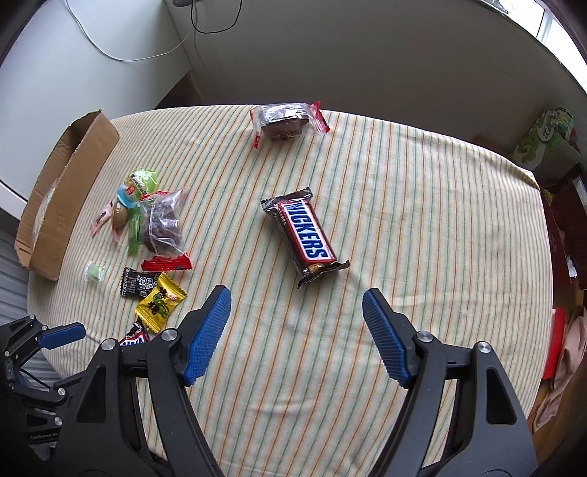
> From the camera, how far is the spot at x=383, y=47?
38.0 centimeters
> What is the depth value of the spot at x=377, y=50?
39.2 centimeters
> What is the direct line distance between the spot at x=234, y=410 and the spot at x=323, y=76?
69.7 centimeters
> Which is at less depth: the spot at x=259, y=112 or the spot at x=323, y=76?
The spot at x=259, y=112
> Let me know how far beyond the spot at x=234, y=410 the spot at x=438, y=198 sits along the viewing direction.
4.8 centimeters
> Give the depth of the spot at x=466, y=287 relative to the camera.
14.5 centimeters
> If you stretched a string from the spot at x=377, y=50 straight to the spot at x=383, y=47, how long would it be?
1.8 centimeters
